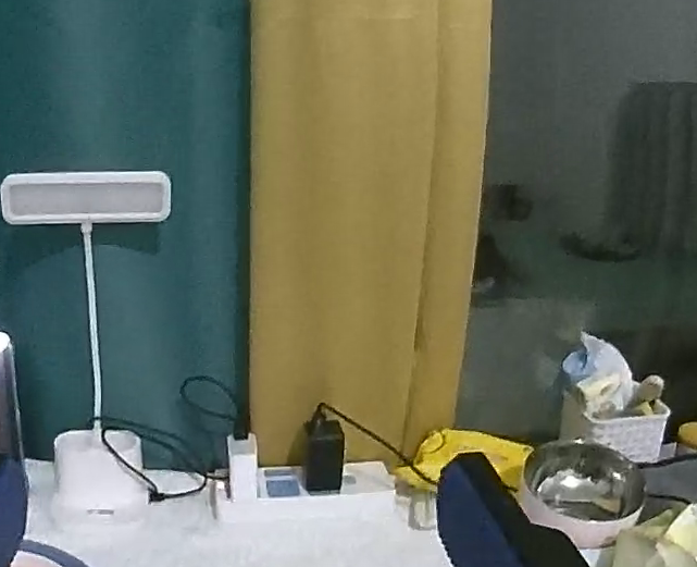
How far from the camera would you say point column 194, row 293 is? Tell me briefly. Roughly 689 mm from the viewpoint.
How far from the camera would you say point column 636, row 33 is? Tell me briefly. Roughly 879 mm from the viewpoint.
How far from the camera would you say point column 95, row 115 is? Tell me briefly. Roughly 602 mm from the viewpoint.
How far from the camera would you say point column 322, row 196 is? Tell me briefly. Roughly 617 mm from the viewpoint.
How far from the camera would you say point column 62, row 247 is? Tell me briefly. Roughly 617 mm from the viewpoint.
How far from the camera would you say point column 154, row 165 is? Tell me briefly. Roughly 640 mm from the viewpoint.
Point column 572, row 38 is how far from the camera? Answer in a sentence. I'd estimate 848 mm.
